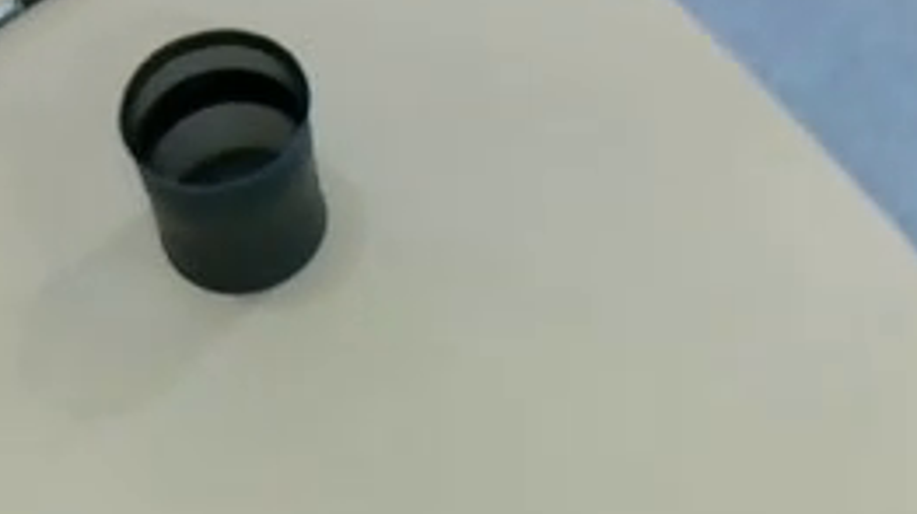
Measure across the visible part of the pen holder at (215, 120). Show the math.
Actual size ≈ 12.1 cm
Edge pixels: (205, 32), (238, 292)
Size in pixels = √((238 - 205)² + (292 - 32)²) = 262 px
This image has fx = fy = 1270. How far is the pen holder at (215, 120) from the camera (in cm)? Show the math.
Distance = focal length · actual size / size in pixels = 1270 · 12.1 / 262 = 58.7 cm
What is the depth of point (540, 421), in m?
0.566
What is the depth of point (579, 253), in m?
0.594
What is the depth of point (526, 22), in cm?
64.4
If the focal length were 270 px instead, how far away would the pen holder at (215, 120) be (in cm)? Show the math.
Distance = focal length · actual size / size in pixels = 270 · 12.1 / 262 = 12.5 cm
